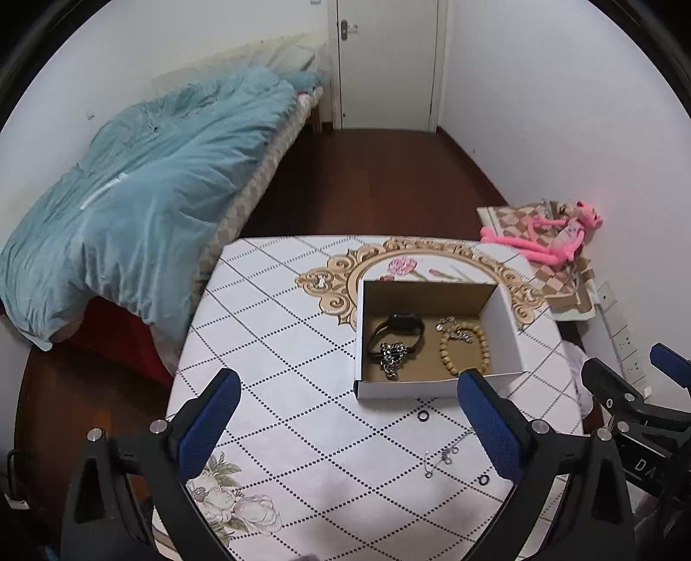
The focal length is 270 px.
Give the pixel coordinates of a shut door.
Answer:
(389,65)

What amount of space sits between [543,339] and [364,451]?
0.310 m

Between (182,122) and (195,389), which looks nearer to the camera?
(195,389)

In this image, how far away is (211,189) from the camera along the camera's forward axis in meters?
0.434

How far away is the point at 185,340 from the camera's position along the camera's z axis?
342 millimetres

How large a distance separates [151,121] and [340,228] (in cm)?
154.5

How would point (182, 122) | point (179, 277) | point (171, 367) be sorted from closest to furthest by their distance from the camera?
point (179, 277) < point (171, 367) < point (182, 122)

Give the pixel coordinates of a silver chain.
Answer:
[392,358]

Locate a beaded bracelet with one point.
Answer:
(467, 350)

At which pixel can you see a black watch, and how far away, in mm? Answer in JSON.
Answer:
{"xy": [400, 330], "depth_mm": 344}

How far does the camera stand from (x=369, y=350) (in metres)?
0.327

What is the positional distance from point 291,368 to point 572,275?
37.77 inches

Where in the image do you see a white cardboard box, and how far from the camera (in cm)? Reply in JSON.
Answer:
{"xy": [505, 315], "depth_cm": 27.9}

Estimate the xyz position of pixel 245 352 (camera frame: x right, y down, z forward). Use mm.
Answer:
(-137, 79, 330)

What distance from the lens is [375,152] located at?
5.736 ft

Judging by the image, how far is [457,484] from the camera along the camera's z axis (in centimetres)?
22.2

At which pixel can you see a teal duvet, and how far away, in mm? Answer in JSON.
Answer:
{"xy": [143, 203], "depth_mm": 311}

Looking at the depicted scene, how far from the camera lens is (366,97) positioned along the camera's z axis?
6.044 ft

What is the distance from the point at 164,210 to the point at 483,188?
1.705 meters

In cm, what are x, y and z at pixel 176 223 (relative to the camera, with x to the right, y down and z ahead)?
(-26.8, -11.0, 34.3)

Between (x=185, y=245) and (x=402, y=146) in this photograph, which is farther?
(x=402, y=146)

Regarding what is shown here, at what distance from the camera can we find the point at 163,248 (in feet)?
1.034

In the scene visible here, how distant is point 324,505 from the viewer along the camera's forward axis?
0.709 ft
